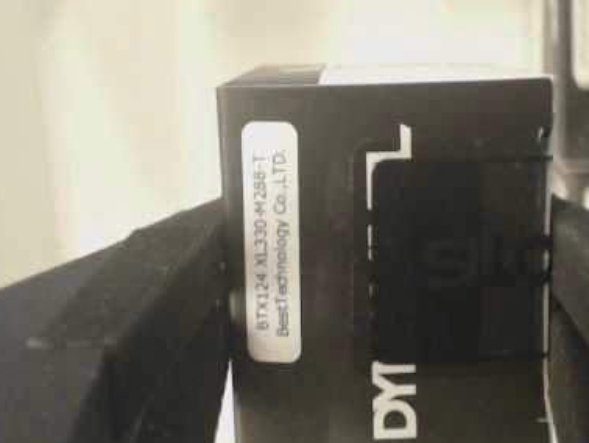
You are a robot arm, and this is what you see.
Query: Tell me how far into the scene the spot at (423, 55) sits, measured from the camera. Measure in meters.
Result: Roughly 0.286 meters.
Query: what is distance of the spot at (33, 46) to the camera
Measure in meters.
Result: Roughly 0.296 meters.
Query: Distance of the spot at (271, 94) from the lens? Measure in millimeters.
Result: Roughly 138 millimeters.
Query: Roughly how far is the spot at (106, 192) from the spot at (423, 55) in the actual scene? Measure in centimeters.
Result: Roughly 10.2 centimeters.
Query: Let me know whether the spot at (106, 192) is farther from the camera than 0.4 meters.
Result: No.
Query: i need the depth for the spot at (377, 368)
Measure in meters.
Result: Roughly 0.144 meters.
